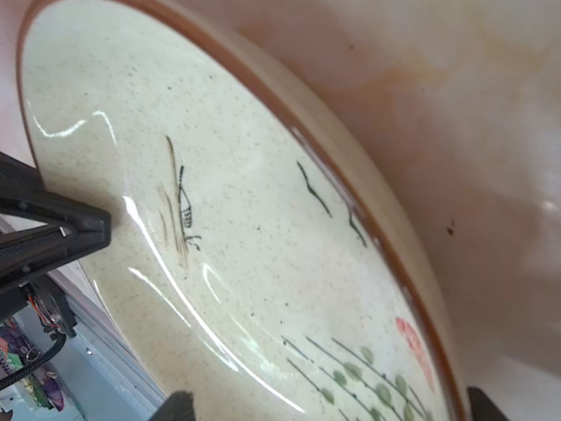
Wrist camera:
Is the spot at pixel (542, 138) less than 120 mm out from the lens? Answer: yes
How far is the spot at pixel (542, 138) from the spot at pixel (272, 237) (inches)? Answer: about 3 in
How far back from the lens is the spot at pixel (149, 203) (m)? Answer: about 0.17 m
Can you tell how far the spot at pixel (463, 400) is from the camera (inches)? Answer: about 3 in
